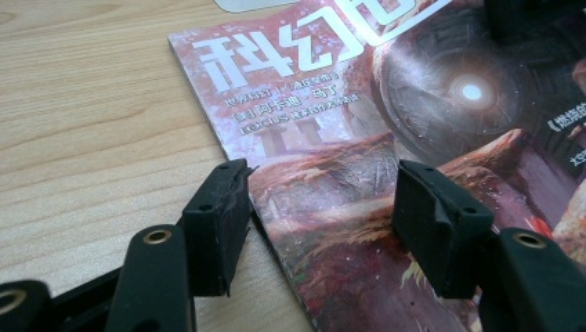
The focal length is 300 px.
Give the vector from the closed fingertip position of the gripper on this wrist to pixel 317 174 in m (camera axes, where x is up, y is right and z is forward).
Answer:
(-0.001, 0.000, 0.007)

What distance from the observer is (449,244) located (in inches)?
2.61

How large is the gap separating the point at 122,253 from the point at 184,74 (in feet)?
0.303

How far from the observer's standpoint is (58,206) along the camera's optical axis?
0.102 metres

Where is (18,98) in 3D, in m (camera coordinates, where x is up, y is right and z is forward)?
(0.029, -0.118, 0.128)

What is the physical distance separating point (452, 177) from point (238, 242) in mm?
82

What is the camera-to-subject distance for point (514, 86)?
0.491 feet

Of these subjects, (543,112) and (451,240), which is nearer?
(451,240)

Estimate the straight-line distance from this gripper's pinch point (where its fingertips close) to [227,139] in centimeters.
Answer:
4.2

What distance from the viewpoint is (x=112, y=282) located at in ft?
0.204

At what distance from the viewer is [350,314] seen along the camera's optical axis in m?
0.090

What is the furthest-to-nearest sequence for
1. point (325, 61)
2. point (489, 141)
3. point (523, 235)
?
point (325, 61) → point (489, 141) → point (523, 235)

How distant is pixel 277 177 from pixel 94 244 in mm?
65

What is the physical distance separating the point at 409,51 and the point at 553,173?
3.46 inches

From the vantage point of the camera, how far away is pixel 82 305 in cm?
5.9

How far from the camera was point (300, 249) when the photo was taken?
101 millimetres

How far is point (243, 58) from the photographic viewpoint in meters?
0.155

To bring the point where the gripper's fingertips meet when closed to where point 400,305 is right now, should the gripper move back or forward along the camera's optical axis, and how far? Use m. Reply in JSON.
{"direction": "back", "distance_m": 0.020}

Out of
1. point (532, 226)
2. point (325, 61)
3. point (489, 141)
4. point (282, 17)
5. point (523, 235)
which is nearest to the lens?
point (523, 235)

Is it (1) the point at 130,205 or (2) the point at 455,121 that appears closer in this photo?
(1) the point at 130,205

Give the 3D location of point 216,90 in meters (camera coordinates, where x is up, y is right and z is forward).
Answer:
(0.036, -0.036, 0.141)

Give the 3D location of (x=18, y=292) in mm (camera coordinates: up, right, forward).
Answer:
(-22, -48, 52)

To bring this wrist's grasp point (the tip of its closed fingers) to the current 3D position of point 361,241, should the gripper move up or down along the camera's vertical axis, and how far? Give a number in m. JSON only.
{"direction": "down", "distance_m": 0.023}

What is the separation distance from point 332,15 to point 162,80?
106mm

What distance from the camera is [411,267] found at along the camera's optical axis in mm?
89

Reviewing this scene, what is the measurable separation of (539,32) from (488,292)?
16.5 cm

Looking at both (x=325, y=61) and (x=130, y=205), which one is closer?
(x=130, y=205)
